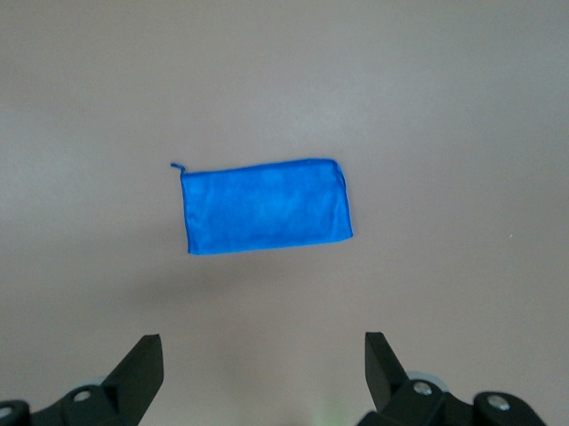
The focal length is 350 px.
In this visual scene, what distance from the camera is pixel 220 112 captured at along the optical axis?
0.588 m

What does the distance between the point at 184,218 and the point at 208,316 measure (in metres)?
0.190

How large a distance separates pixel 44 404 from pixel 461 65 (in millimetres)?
997

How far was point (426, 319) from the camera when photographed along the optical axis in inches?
25.66

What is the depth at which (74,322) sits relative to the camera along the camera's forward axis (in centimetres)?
64.2

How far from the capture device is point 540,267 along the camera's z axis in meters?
0.639

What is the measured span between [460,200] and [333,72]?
32.0 centimetres

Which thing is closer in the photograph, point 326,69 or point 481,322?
point 326,69

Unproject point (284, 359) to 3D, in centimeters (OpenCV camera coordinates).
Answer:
(-0.3, 28.1, 66.1)

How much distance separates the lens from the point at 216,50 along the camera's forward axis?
57.2 centimetres

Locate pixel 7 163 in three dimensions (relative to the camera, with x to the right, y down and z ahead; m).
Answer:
(-0.487, -0.089, 0.595)

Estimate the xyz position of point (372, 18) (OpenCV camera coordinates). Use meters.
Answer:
(0.143, -0.327, 0.567)

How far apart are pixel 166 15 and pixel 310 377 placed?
2.300 ft

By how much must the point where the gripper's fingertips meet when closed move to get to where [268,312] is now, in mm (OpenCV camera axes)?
(-24, 125, 482)

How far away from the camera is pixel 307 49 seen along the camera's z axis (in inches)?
22.57

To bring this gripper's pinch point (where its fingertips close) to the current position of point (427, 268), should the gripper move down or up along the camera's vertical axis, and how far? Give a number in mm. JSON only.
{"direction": "down", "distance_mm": 41}

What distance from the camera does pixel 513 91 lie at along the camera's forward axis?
588mm

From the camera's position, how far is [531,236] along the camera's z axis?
0.629 meters

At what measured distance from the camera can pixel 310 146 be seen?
1.967ft

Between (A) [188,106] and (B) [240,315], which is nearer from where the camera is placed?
(A) [188,106]

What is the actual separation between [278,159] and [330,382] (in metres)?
0.442

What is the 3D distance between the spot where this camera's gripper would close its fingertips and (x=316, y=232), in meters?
0.460

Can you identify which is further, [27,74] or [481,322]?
[481,322]

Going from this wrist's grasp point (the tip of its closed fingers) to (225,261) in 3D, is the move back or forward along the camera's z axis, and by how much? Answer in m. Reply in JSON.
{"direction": "forward", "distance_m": 0.465}

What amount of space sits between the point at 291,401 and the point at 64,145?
63.6 centimetres
